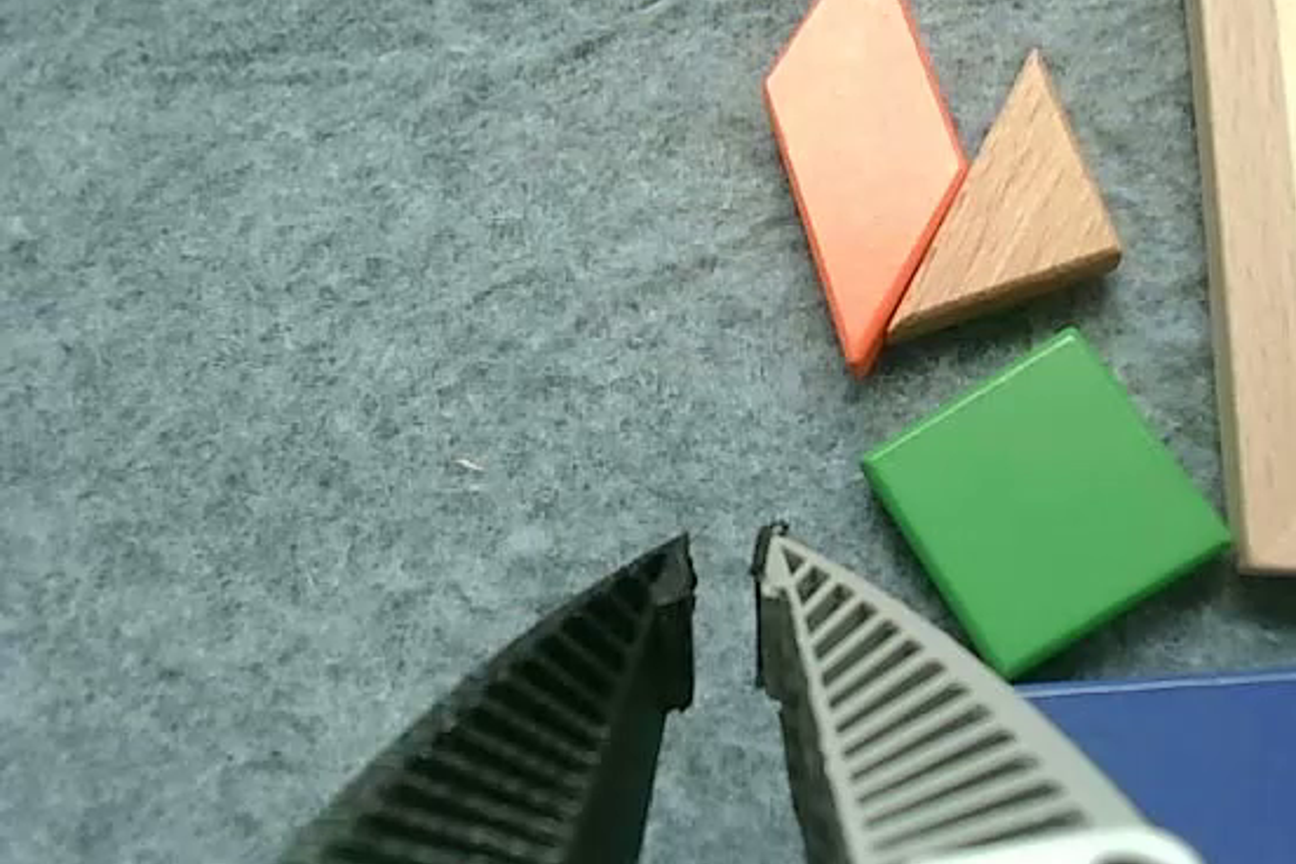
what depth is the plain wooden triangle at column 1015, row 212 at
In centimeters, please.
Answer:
15.0 cm
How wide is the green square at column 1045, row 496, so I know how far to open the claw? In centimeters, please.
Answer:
3.5 cm
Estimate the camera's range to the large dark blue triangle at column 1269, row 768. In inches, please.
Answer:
5.0 in
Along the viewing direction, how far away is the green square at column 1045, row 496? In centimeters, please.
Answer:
14.0 cm
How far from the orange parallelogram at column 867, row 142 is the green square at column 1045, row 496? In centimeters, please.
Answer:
5.8 cm
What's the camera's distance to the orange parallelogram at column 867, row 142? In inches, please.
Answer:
6.2 in
